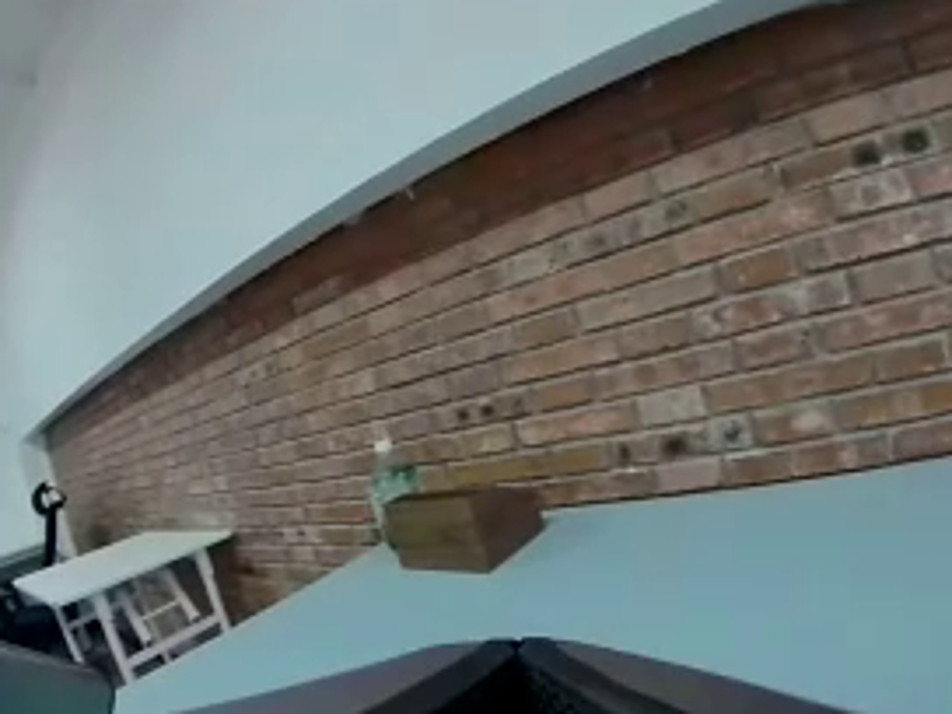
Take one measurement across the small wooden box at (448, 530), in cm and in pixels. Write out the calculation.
Real size ≈ 23.7 cm
Edge pixels: (386, 530), (537, 530)
Size in the image = 537 - 386 = 151 px
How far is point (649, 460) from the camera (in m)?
0.845
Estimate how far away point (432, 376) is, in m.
1.048
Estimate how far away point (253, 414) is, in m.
1.401
